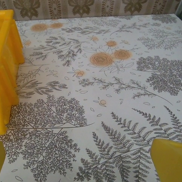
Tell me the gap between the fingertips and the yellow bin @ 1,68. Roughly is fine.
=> 0.11 m from the fingertips.
